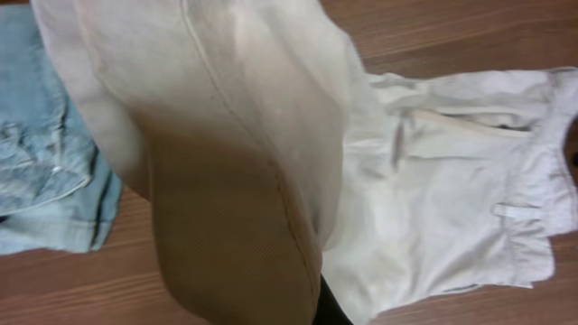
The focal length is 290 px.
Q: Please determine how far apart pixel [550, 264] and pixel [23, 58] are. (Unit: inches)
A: 25.2
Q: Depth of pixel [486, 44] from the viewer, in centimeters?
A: 37.9
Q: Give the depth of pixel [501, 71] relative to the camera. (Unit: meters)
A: 0.366
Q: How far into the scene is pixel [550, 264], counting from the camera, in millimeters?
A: 341
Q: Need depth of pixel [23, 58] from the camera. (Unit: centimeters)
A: 31.4
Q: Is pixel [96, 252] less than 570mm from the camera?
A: yes
